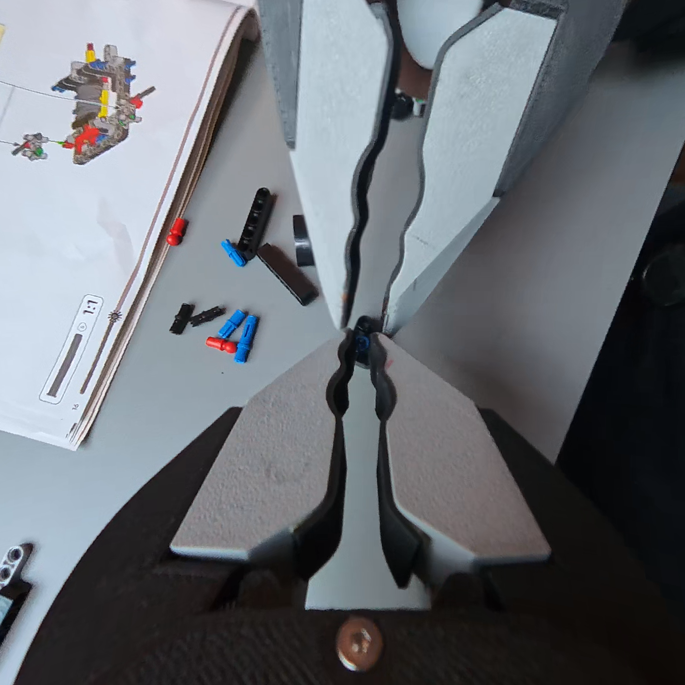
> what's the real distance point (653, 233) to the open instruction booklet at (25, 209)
approx. 14.1 in
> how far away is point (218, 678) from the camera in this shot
approx. 1.7 in
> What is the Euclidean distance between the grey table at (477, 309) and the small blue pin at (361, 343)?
approx. 3.6 in
